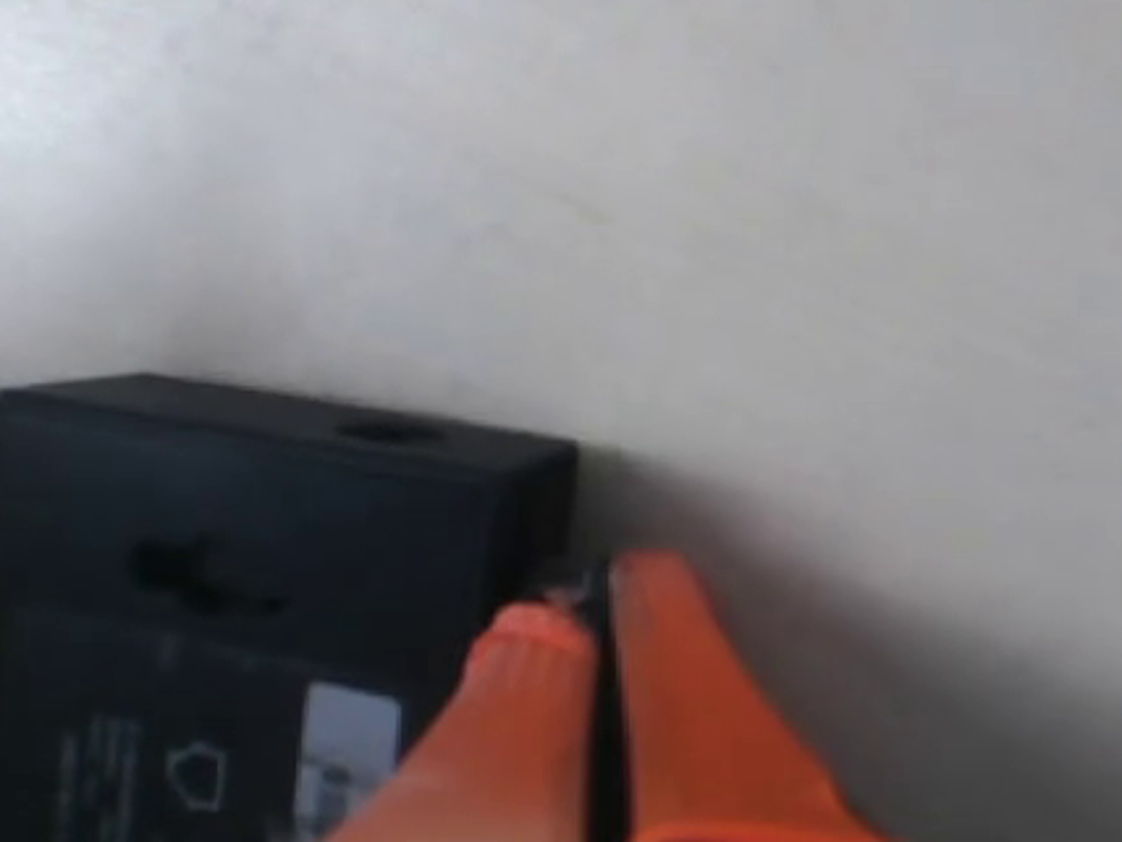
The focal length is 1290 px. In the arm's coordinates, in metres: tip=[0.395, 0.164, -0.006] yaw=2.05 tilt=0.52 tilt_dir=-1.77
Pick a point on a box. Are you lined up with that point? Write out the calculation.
Box: pixel (224, 622)
Going straight down, the gripper lands at: (646, 620)
Gap right in the picture ≈ -0.027 m
Gap up in the picture ≈ 0.004 m
Picture right, in the arm's axes = (cos(yaw), sin(yaw)) = (cos(2.05), sin(2.05)) = (-0.461, 0.887)
Picture up, in the arm's axes = (-sin(yaw), cos(yaw)) = (-0.887, -0.461)
Move = gap right × picture right + gap up × picture up = -0.027 × (-0.461, 0.887) + 0.004 × (-0.887, -0.461) = (0.009, -0.026) m
Target = tip + move = (0.395, 0.164) + (0.009, -0.026) = (0.404, 0.138) m
Length of the move = √(0.009² + (-0.026)²) = 0.028 m
Lined up (within 0.02 m)? 0.028 ≥ 0.02, so no
